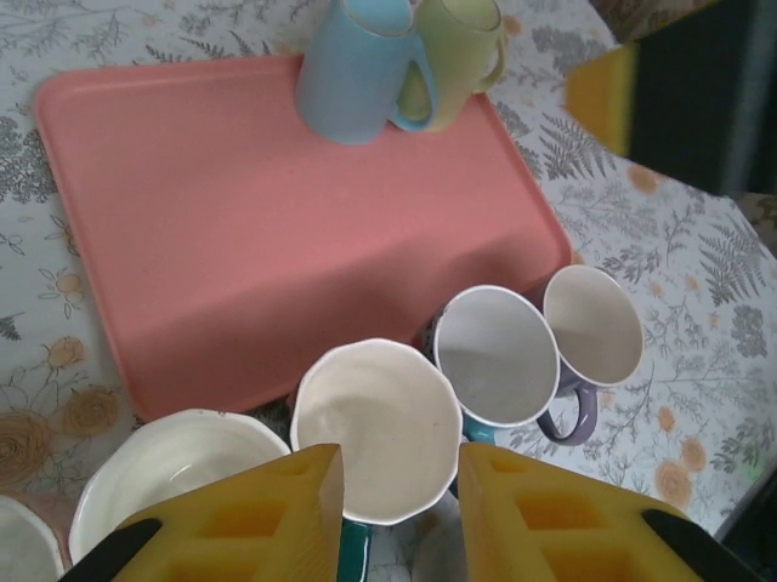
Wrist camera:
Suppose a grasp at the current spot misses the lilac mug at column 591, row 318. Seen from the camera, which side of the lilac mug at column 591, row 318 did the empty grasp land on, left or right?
left

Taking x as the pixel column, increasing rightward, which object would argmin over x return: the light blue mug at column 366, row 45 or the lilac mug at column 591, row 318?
the light blue mug

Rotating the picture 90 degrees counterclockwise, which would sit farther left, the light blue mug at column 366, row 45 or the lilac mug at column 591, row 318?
the light blue mug

